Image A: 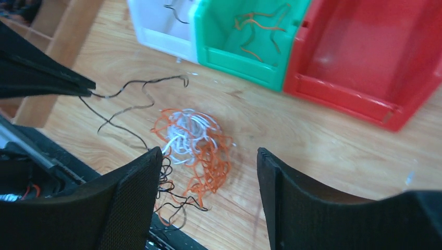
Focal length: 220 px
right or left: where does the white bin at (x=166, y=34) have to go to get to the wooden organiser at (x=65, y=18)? left
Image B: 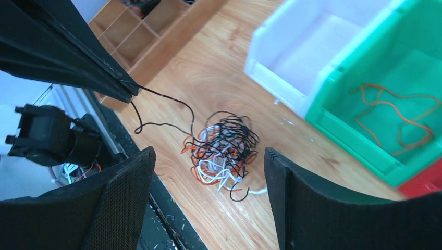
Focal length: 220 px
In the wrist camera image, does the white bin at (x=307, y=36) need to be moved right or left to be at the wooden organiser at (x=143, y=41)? left
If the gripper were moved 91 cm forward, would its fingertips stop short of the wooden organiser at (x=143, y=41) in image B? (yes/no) No.
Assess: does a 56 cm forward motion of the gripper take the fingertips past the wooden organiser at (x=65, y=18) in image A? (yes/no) Yes.
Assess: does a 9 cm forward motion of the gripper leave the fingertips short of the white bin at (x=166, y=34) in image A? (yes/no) Yes.
